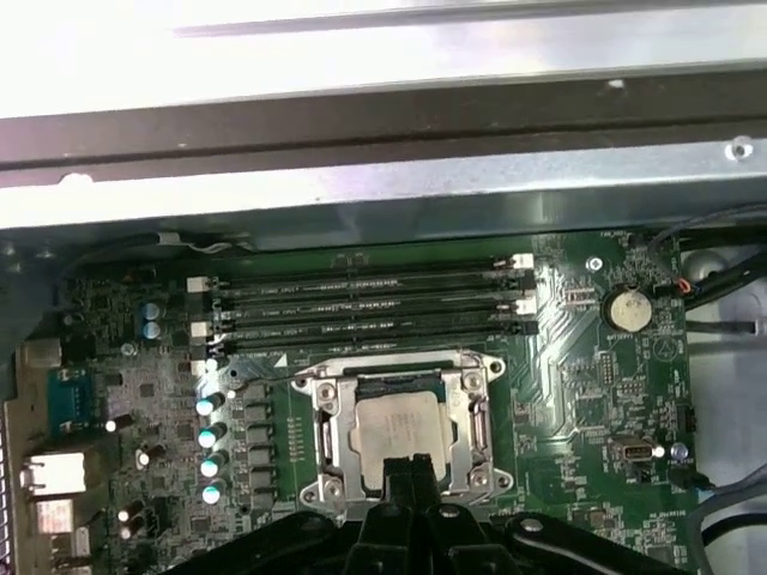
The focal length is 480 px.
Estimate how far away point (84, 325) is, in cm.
22.7
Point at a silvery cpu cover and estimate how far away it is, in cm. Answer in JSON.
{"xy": [325, 422], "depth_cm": 22.4}
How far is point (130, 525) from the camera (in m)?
0.217
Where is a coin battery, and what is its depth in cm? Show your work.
Location: (626, 308)
Edge pixels: (603, 310), (652, 310)
Span in pixels = 652 - 603 = 49 px
Actual span ≈ 2.3 cm
Depth = focal length · actual span / span in pixels = 480 · 2.3 / 49 = 22.5 cm
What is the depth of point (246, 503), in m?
0.227
